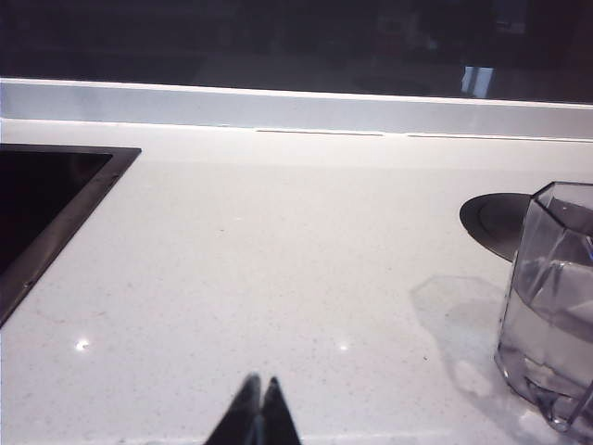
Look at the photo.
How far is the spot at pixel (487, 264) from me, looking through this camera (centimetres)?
about 34.2 cm
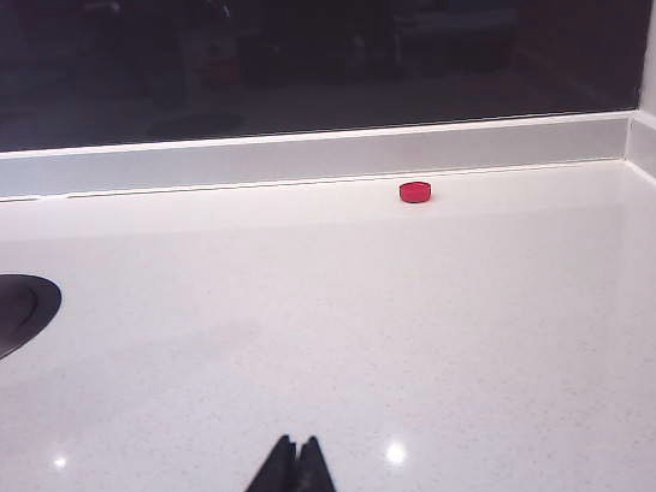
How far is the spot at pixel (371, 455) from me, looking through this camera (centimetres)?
about 25.2 cm
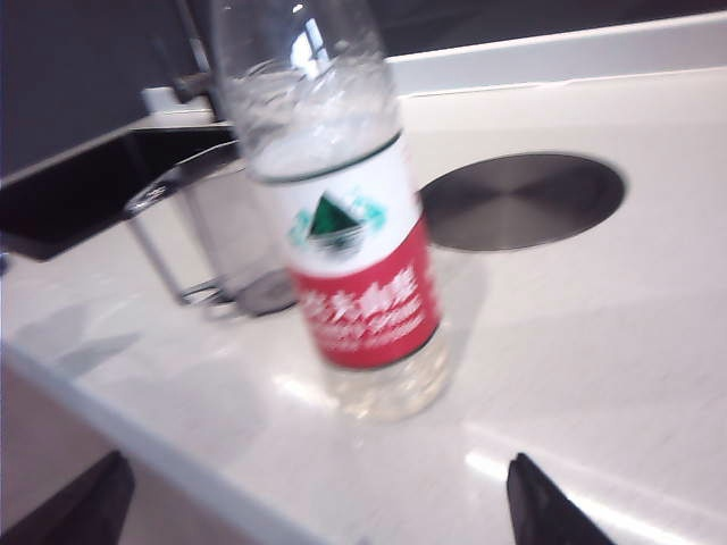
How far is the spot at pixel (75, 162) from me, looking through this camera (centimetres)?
about 87.9 cm
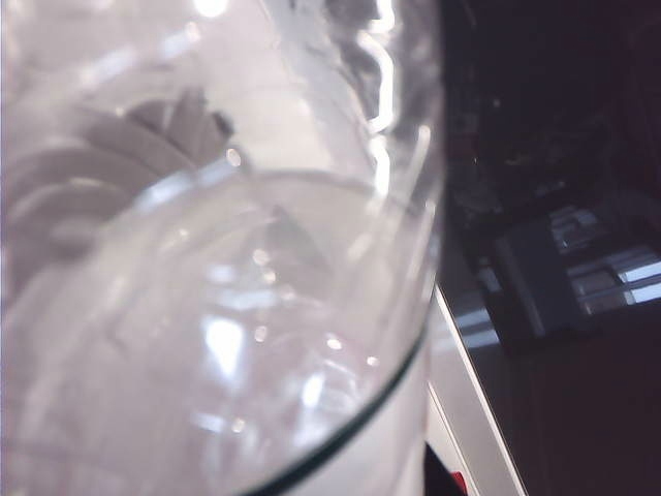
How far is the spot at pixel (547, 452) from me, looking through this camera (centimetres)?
about 58.4 cm
